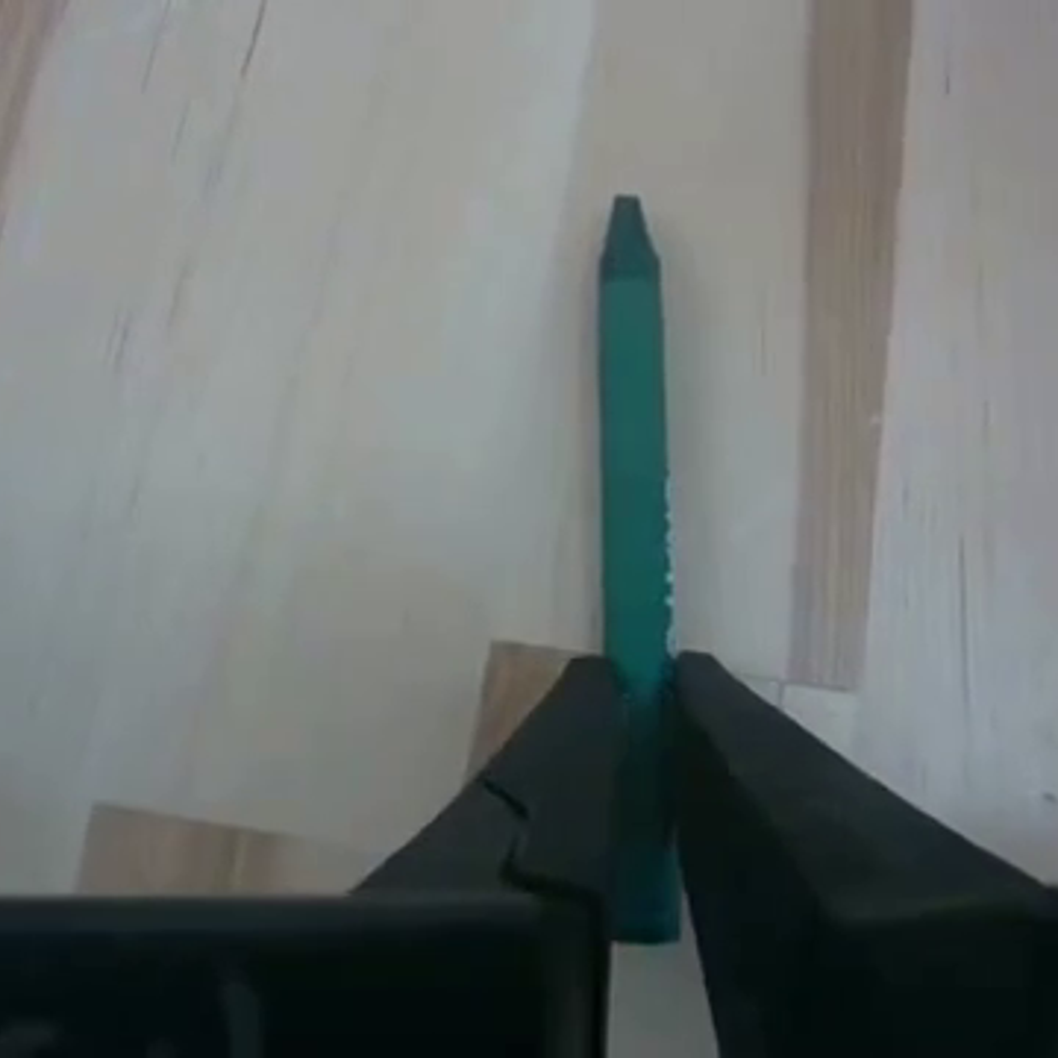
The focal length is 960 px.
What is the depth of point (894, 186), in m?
0.099
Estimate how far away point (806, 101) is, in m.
0.101
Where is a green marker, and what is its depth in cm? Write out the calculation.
Location: (636, 465)
Edge pixels: (629, 198), (644, 941)
Size in pixels = sqrt((644 - 629)**2 + (941 - 198)**2) = 743 px
Real size ~ 7.2 cm
Distance = focal length * real size / size in pixels = 960 * 7.2 / 743 = 9.3 cm
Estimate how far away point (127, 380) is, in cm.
9.6
